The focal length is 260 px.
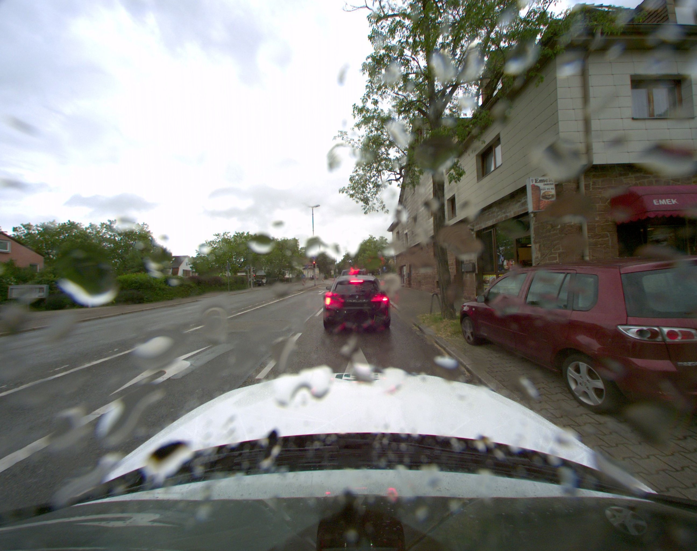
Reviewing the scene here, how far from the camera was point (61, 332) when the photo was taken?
8.38m

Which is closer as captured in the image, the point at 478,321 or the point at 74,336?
the point at 478,321

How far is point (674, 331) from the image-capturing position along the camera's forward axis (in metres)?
2.28

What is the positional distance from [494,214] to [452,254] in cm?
398

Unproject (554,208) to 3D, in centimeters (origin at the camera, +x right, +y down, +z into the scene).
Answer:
(515, -165, 669)

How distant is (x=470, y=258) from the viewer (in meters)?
11.6

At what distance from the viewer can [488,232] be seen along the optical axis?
10.5 m

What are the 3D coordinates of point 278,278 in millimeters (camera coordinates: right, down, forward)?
(-17446, 1019, 60490)

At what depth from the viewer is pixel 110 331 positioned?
7946 mm

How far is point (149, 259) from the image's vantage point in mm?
39338

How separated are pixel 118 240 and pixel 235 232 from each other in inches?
816

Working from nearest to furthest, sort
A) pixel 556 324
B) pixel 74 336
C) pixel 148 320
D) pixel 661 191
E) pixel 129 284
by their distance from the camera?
1. pixel 556 324
2. pixel 661 191
3. pixel 74 336
4. pixel 148 320
5. pixel 129 284

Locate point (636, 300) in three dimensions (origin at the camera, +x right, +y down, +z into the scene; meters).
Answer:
(2.56, 0.23, 2.36)

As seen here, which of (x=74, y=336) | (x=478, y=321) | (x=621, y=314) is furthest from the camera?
(x=74, y=336)

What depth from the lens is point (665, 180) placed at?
6.69 meters

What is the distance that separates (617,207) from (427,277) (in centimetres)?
1127

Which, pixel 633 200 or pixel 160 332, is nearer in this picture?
pixel 633 200

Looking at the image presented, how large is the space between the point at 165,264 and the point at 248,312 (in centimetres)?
4050

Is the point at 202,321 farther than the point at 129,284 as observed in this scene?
No

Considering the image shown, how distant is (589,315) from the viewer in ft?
8.60

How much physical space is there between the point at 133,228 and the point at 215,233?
16.3m

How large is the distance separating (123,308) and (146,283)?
3.51m

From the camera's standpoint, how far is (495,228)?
394 inches
